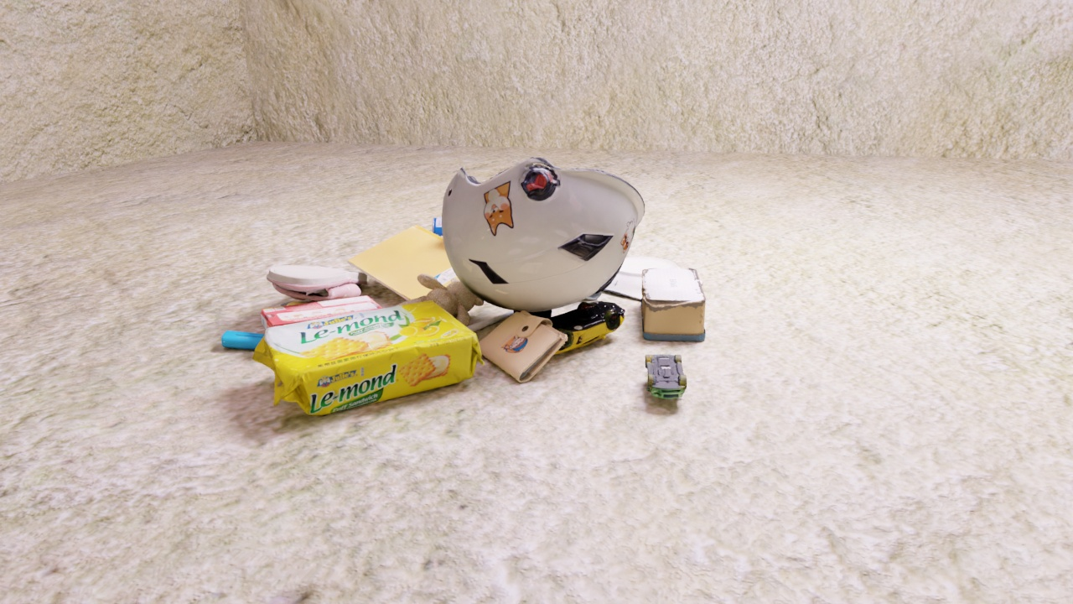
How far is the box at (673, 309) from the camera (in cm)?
109.0
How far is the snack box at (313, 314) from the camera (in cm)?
105.6
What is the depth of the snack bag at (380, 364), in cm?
90.4
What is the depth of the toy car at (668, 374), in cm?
86.9
